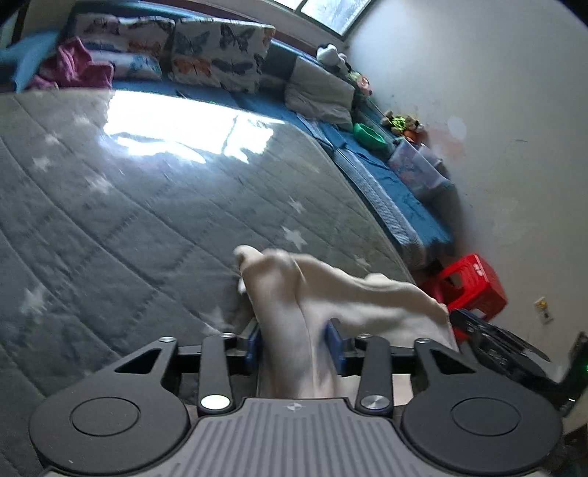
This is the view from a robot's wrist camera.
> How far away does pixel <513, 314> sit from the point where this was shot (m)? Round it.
1.34
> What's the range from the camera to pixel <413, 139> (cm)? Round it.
179
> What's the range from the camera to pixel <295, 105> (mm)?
1624
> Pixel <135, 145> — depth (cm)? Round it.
24
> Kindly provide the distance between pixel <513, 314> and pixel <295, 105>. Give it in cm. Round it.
204
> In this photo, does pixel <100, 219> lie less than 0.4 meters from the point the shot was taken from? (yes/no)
yes
